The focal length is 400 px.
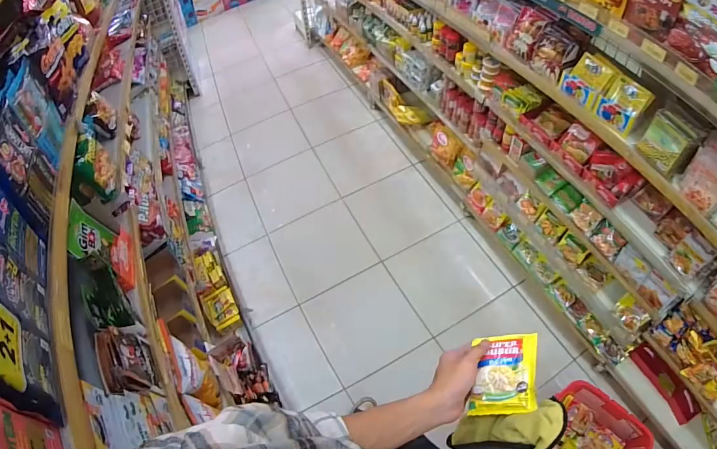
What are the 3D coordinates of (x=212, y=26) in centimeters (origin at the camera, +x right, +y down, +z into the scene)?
(-113.0, -136.1, 250.5)

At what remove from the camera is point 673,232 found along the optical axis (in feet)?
2.495

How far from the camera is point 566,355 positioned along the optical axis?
4.037 feet

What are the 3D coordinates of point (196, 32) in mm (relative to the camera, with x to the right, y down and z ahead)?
(-1224, -1292, 2439)

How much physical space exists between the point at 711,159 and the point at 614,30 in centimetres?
33.3

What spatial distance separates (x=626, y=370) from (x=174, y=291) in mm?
1458

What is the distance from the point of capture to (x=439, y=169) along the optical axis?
160.4cm

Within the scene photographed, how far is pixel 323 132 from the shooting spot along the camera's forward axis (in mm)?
1900

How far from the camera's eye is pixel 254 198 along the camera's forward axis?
1.730 meters

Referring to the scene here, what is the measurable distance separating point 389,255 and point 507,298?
483 millimetres

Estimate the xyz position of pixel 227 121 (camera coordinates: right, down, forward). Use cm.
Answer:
(-72.3, -52.7, 201.7)

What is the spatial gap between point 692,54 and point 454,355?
65.9 centimetres

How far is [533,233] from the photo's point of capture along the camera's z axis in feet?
3.981

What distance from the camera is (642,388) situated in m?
0.981

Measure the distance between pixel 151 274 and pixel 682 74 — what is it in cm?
133.0

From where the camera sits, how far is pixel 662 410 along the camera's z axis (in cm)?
92.2

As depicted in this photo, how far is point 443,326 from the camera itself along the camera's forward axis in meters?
1.384

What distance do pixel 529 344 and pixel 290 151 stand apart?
1574 mm
